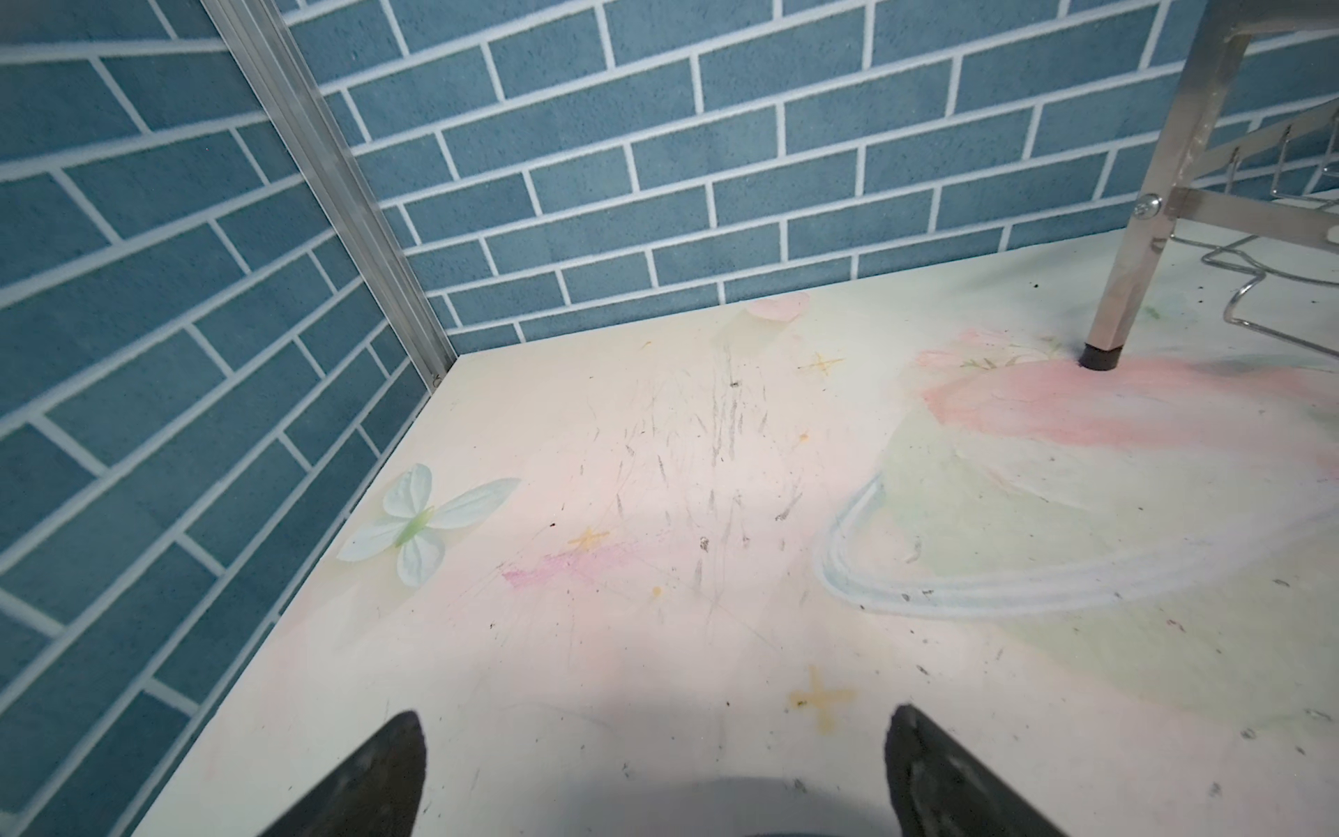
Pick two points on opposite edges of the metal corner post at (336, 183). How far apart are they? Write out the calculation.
Real span ≈ 4.1 cm
Edges: (315, 196), (359, 171)
Span in the image = √((359 - 315)² + (196 - 171)²) = 51 px
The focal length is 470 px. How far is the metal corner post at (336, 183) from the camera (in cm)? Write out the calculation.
Depth = focal length × real span / span in the image = 470 × 4.1 / 51 = 37.8 cm
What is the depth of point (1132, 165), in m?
0.37
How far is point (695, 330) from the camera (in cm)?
39.5
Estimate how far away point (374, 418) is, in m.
0.44
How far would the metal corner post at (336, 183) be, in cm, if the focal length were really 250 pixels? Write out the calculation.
Depth = focal length × real span / span in the image = 250 × 4.1 / 51 = 20.1 cm
